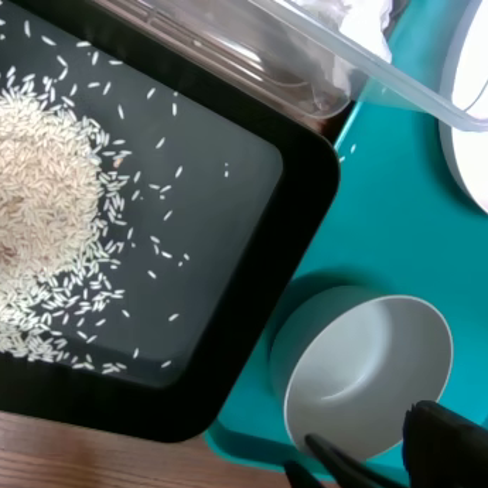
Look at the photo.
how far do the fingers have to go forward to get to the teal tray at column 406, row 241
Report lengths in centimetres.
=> The teal tray at column 406, row 241 is 21.6 cm ahead.
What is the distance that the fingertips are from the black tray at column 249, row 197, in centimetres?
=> The gap is 19.0 cm.
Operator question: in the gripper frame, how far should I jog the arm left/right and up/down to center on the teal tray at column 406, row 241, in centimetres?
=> It's 15.1 cm right and 5.7 cm down.
